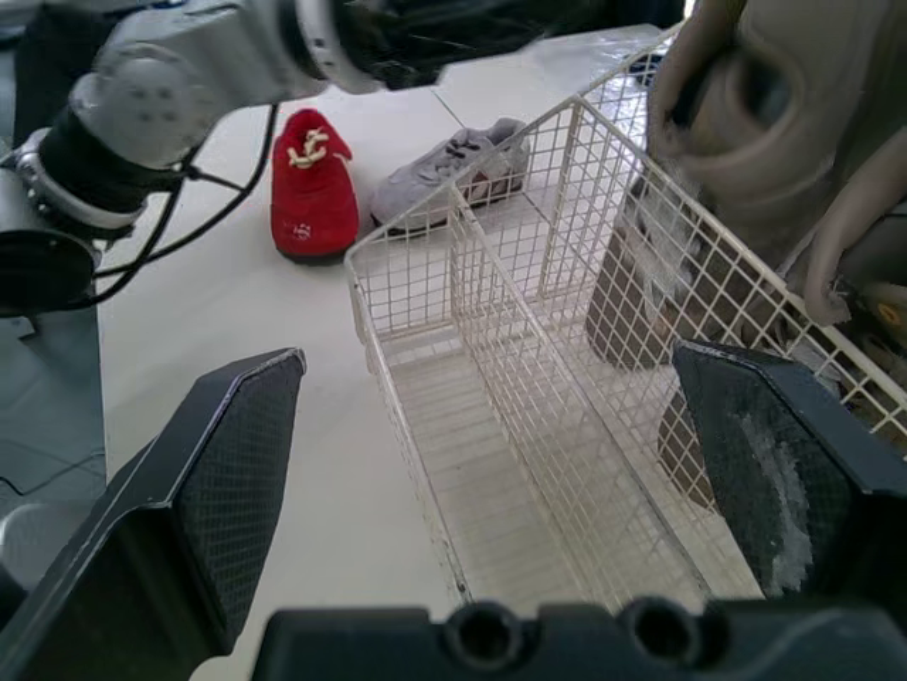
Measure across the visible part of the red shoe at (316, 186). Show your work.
Real size: about 6.6 cm
Edges: (272, 186), (352, 186)
Apparent size = 352 - 272 = 80 px
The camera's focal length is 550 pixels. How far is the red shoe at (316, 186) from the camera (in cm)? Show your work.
Depth = focal length * real size / apparent size = 550 * 6.6 / 80 = 45.4 cm
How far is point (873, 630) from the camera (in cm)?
4.5
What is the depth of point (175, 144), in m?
0.271
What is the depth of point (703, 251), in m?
0.237
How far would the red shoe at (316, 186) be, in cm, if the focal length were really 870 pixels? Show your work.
Depth = focal length * real size / apparent size = 870 * 6.6 / 80 = 71.8 cm
